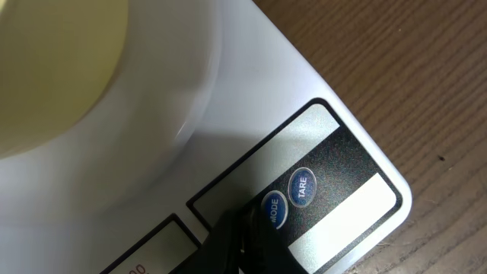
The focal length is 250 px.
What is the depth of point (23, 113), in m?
0.085
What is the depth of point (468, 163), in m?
0.112
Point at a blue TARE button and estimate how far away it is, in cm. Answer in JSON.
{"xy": [303, 186], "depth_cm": 9.7}
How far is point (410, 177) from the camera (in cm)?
11.2
